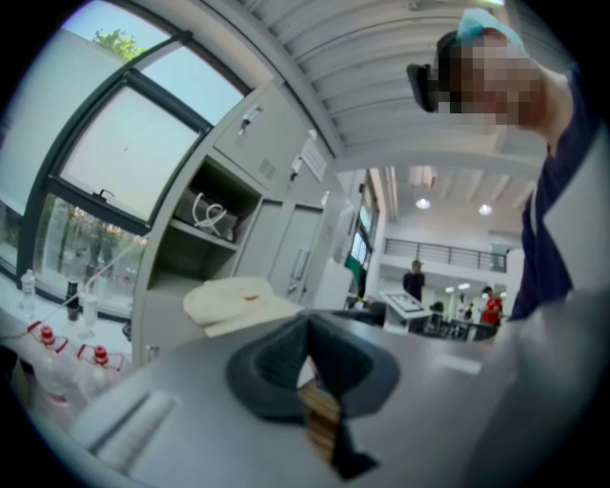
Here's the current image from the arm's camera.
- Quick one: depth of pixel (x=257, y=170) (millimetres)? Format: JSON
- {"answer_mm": 479}
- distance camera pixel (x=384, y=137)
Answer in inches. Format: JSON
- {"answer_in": 54.1}
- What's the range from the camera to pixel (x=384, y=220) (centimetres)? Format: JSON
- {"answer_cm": 561.1}
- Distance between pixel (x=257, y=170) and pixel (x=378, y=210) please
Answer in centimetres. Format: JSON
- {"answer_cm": 621.9}
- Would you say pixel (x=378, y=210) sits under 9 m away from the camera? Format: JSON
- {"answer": true}
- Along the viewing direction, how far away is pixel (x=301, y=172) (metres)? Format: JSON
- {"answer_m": 0.665}
